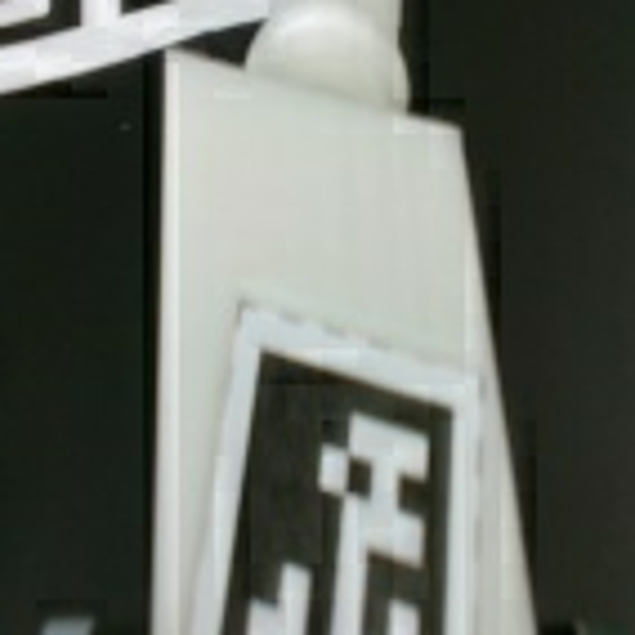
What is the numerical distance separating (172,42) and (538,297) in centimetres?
12.8

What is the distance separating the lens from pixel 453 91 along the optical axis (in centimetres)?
23.0

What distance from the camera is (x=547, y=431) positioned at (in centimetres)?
20.0

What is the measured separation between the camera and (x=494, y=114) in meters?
0.23

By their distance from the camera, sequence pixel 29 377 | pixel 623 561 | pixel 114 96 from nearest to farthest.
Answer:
1. pixel 623 561
2. pixel 29 377
3. pixel 114 96

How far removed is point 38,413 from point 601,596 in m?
0.16

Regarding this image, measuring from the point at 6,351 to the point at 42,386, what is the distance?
0.56 inches

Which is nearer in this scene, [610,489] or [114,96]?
[610,489]

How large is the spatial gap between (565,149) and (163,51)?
0.13 m

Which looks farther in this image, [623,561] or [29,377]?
[29,377]

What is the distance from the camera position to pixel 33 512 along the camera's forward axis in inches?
7.88

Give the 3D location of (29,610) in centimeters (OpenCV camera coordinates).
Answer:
(-8.0, 4.5, 19.3)

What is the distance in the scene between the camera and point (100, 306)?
0.22 metres

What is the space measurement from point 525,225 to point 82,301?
0.448ft

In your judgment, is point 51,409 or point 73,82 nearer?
point 51,409

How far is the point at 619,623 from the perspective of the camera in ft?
0.61

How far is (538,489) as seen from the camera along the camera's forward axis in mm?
196

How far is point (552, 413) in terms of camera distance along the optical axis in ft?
0.66

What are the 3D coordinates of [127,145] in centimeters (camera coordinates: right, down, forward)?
(-6.3, -3.2, 23.0)

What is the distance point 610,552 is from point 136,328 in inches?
5.46

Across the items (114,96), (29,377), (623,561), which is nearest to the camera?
(623,561)

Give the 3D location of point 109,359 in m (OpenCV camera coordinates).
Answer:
(-0.063, 0.007, 0.211)

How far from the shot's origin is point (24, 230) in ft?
0.73
